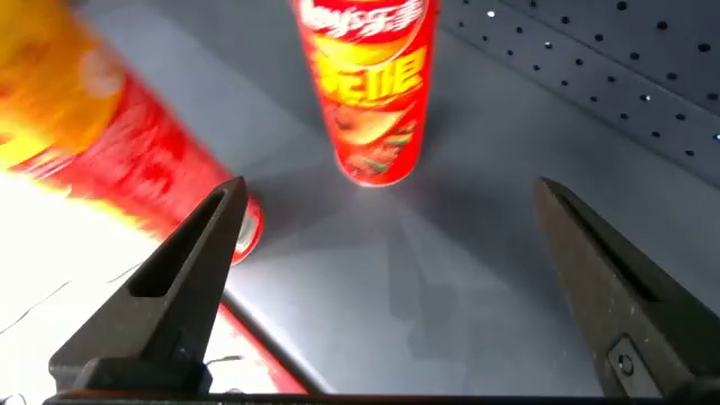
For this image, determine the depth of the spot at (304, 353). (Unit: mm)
244 millimetres
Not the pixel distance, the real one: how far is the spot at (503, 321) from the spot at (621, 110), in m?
0.180 metres
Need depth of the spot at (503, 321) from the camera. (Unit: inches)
9.6 inches
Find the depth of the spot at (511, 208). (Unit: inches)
10.6 inches
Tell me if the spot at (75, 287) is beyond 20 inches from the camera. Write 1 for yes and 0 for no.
0
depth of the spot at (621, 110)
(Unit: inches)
10.7 inches
